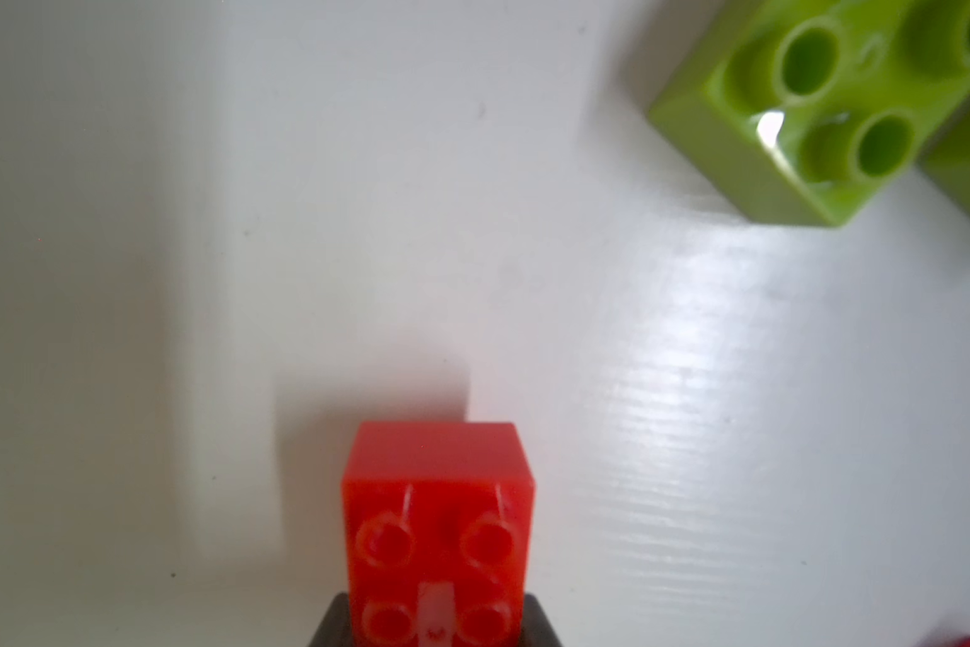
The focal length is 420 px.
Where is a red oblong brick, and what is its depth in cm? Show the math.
Location: (438, 485)
Opposite edges: (348, 588), (524, 588)
Apparent size = 524 - 348 = 176 px
Real size ~ 3.0 cm
Depth = focal length * real size / apparent size = 420 * 3.0 / 176 = 7.2 cm
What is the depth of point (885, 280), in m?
0.085
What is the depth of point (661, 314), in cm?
8.9
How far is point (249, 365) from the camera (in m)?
0.097
